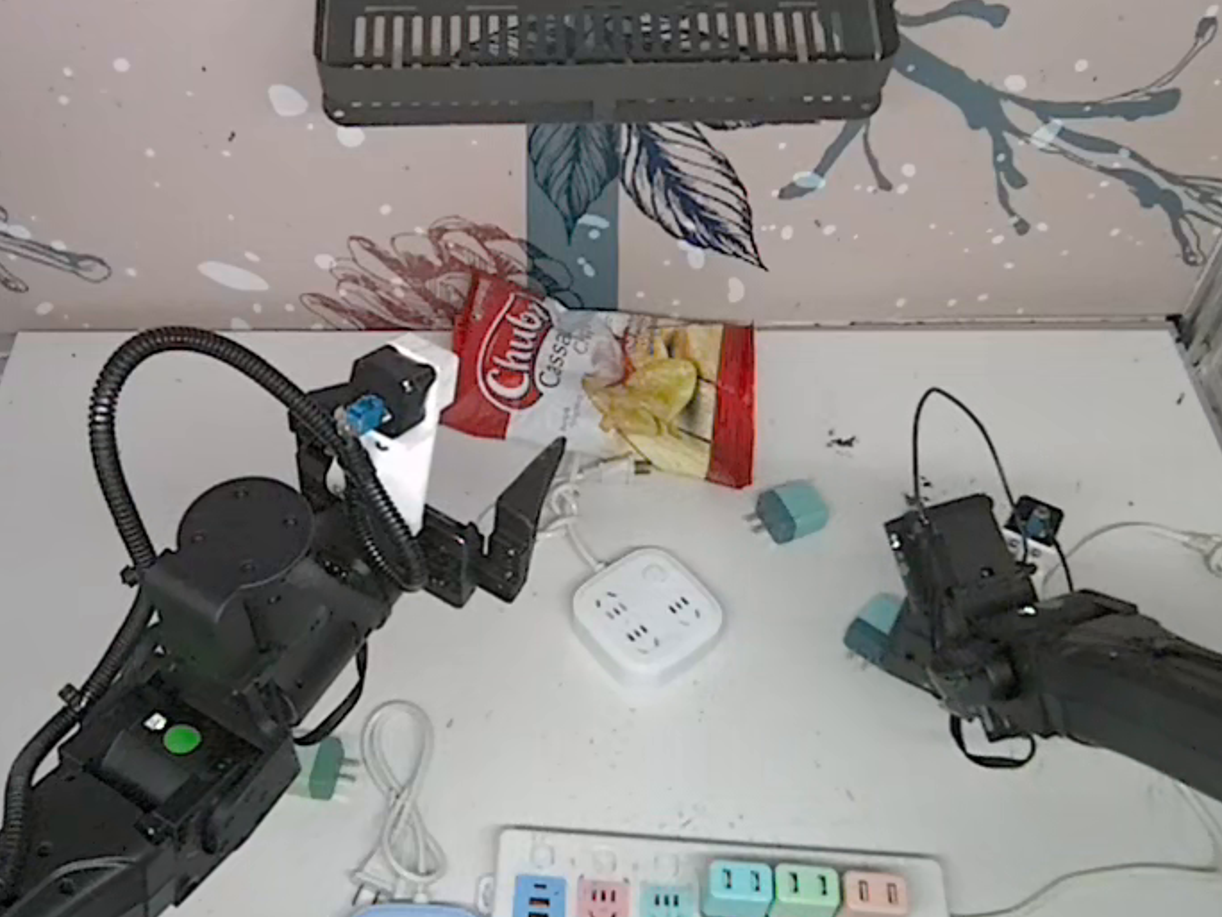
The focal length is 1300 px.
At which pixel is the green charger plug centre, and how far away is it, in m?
(804, 896), 0.819 m
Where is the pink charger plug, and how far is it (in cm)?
(874, 900), 81.8 cm
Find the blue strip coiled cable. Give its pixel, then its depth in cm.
(411, 851), 90.3 cm
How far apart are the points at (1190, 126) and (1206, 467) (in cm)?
29.4
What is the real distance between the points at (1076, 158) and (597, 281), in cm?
43.6
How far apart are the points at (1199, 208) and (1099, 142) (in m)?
0.13
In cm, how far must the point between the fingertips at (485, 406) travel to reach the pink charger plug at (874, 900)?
40.6
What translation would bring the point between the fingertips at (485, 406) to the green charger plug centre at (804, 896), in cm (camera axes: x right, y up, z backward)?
19.9, -30.5, -10.7
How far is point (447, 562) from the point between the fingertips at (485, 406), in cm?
10.7
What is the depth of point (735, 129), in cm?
111.9
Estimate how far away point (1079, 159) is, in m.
1.14
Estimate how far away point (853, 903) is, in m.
0.81
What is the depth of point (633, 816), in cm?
93.1
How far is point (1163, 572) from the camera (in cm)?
106.2
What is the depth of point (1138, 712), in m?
0.61
